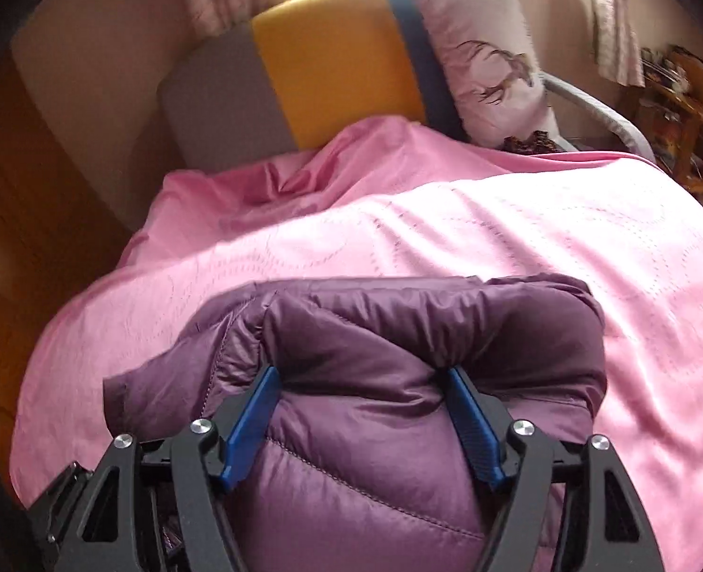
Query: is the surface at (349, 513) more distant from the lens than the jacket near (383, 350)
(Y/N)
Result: N
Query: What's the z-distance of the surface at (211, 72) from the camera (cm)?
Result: about 62.8 centimetres
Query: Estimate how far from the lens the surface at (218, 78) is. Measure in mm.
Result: about 641 millimetres
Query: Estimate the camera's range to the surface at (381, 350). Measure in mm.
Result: about 101 millimetres
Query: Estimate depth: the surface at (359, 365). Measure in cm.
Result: about 10.0 centimetres
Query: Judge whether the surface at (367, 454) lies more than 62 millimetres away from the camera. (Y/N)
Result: Y
